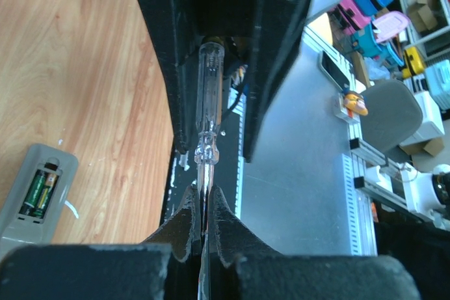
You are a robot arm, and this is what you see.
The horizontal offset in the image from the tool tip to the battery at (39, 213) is 16 centimeters to the left.
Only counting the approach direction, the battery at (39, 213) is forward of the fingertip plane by 5 centimeters.
